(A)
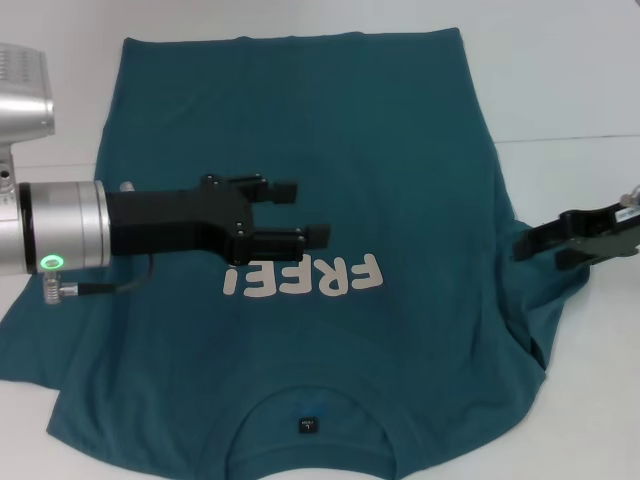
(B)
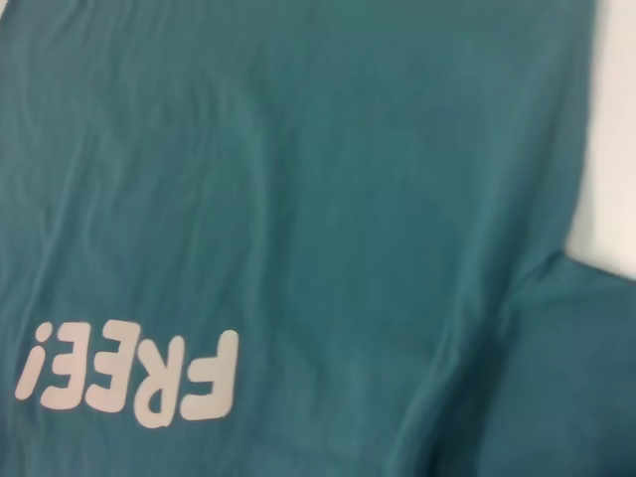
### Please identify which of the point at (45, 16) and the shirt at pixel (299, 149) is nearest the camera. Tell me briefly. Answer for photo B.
The shirt at pixel (299, 149), it seems.

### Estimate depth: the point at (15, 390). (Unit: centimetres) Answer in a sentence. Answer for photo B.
It's 40.3 cm away.

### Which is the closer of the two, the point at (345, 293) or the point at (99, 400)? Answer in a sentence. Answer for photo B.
The point at (345, 293) is in front.

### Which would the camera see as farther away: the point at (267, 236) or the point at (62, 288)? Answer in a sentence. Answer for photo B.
My answer is the point at (62, 288).

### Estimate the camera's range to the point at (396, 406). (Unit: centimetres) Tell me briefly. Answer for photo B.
Roughly 27.3 cm from the viewpoint.

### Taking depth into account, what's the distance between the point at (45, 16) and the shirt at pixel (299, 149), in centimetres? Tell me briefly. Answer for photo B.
approx 34.5 cm

